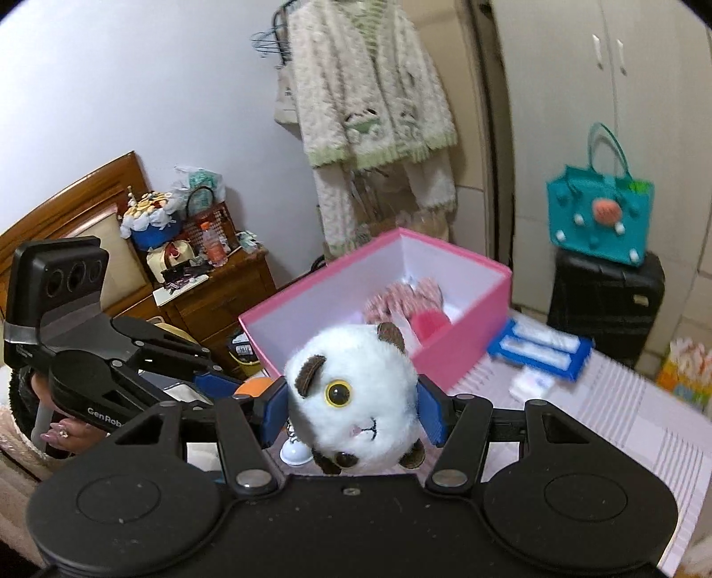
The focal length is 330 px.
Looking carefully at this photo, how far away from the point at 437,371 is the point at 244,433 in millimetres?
278

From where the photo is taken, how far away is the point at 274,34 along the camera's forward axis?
1.055 m

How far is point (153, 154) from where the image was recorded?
107.8cm

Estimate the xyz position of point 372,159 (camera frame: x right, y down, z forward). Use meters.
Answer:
(0.066, -0.461, 0.951)

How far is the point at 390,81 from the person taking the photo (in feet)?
2.876

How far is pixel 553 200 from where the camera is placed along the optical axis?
2.352ft

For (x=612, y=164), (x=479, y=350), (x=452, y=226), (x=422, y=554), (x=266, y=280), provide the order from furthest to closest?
(x=452, y=226) → (x=266, y=280) → (x=612, y=164) → (x=479, y=350) → (x=422, y=554)

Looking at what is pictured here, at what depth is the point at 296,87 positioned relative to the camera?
2.664 feet

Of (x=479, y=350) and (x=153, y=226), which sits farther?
(x=153, y=226)

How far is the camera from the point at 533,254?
40.80 inches

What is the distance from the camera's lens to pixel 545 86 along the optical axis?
667mm

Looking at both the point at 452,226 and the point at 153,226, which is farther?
the point at 452,226

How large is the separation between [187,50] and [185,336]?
1188 mm

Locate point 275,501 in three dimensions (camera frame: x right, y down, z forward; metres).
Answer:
(-0.014, 0.036, 0.053)

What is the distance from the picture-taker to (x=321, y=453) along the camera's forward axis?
134mm

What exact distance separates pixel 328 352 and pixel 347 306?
1.153ft

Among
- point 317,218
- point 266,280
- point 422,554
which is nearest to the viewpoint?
point 422,554

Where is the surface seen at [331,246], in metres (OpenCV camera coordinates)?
(-0.068, -0.216, 1.137)

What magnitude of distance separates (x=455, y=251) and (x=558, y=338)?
17.8cm

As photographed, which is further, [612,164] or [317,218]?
[317,218]

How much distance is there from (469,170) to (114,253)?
1.402 m

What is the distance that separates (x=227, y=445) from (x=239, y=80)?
1.555 metres

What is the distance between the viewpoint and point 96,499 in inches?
1.64
